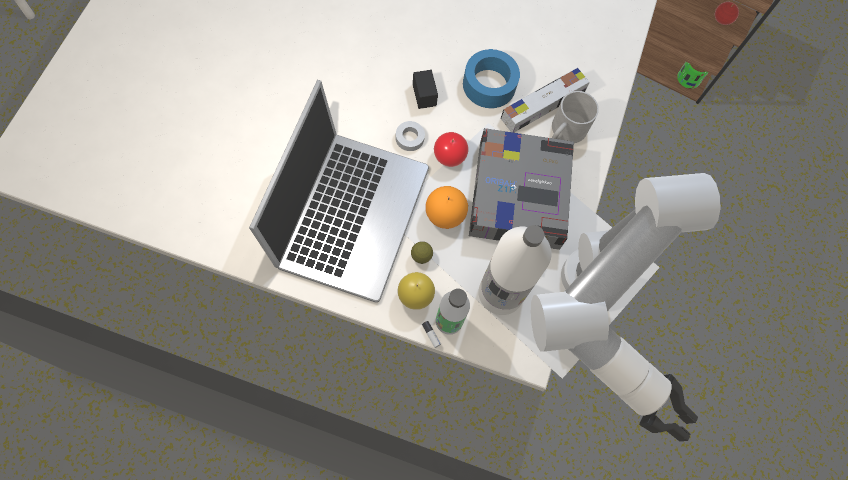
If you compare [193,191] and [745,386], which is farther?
[745,386]

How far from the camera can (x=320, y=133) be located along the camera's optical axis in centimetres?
136.0

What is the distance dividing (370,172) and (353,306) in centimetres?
27.5

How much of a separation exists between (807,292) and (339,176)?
1620mm

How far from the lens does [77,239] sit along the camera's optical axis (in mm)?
2156

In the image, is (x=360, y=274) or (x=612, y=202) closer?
(x=360, y=274)

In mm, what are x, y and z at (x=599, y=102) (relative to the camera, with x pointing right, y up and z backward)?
(377, 295, -1535)

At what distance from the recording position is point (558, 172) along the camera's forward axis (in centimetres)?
140.0

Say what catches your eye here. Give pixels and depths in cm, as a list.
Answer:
- box [425,89]: 146.6 cm

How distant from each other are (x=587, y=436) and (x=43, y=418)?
59.76 inches

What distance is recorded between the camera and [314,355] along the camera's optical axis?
81.70 inches

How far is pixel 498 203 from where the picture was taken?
1368 millimetres

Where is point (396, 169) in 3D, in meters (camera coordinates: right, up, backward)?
(-0.055, 0.142, -1.436)

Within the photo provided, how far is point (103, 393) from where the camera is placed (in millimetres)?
2002

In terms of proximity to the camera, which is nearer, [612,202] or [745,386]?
[745,386]

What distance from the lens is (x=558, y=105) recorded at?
59.62 inches

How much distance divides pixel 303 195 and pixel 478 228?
340 mm

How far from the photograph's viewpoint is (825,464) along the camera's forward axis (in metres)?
2.05
